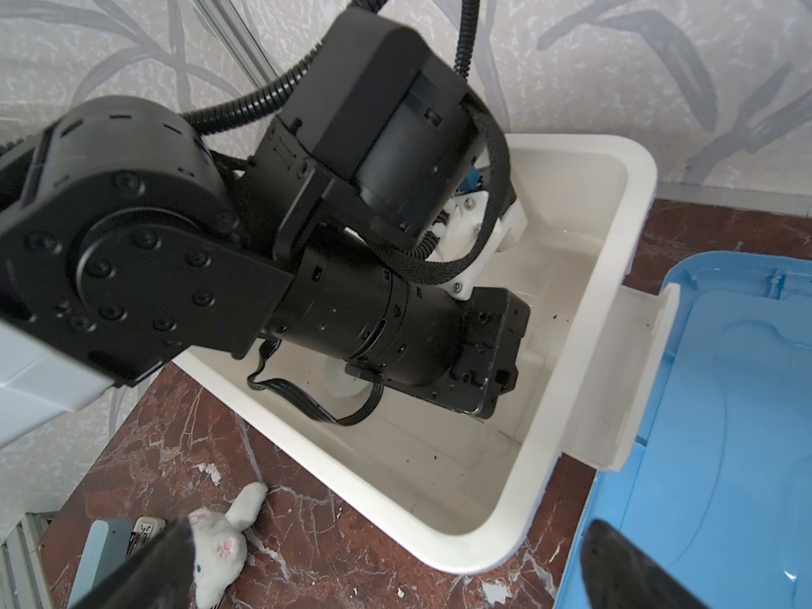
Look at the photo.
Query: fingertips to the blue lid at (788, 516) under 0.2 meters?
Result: no
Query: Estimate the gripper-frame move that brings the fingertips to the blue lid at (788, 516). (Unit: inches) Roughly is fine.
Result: 10 inches right; 5 inches down; 4 inches forward
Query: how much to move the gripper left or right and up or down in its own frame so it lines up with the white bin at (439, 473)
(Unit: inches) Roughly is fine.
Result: 2 inches right; 7 inches down
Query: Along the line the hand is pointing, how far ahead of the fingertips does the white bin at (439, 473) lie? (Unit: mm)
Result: ~188 millimeters
